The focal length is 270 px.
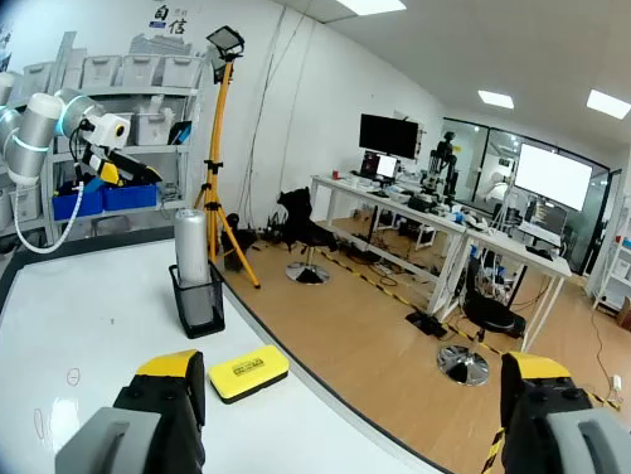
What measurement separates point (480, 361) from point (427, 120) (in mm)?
4746

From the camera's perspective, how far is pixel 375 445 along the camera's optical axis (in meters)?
0.241

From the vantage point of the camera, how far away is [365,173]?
2.566 m

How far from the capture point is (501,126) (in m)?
4.174

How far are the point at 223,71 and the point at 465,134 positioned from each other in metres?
5.003

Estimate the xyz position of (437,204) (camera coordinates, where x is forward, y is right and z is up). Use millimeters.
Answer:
(1880, 933, 253)

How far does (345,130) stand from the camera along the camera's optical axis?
3.379 metres

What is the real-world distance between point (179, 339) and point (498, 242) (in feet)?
5.732

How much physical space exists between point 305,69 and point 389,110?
178.2 cm

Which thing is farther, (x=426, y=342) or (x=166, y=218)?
(x=166, y=218)

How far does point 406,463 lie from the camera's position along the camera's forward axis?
21.3cm

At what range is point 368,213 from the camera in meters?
4.184

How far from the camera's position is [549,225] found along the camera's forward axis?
1.424m

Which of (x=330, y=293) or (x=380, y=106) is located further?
(x=380, y=106)

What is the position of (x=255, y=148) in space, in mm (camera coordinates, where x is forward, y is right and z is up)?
(2610, -646, 914)

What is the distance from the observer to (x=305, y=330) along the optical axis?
5.329 feet

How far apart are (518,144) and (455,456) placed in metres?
5.641

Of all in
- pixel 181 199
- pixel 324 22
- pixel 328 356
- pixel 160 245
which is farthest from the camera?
pixel 324 22

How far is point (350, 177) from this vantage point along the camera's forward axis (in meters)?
2.556

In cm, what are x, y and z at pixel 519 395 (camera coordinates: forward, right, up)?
(5.2, 6.0, -4.9)

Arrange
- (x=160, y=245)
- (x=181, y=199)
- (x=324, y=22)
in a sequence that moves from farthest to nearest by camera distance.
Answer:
(x=324, y=22) > (x=181, y=199) > (x=160, y=245)

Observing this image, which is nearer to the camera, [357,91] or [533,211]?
[533,211]

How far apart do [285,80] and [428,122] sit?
3489 mm
